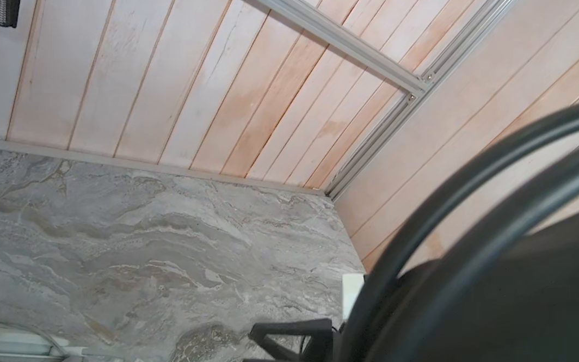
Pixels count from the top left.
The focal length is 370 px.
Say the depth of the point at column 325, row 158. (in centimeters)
It's 98.2 centimeters away.
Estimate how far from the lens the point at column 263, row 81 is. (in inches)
Close to 29.4 inches.
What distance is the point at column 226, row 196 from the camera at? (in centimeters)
I'd say 80.9 centimeters.
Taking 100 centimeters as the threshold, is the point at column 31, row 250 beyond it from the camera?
no
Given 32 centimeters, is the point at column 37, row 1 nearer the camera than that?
no
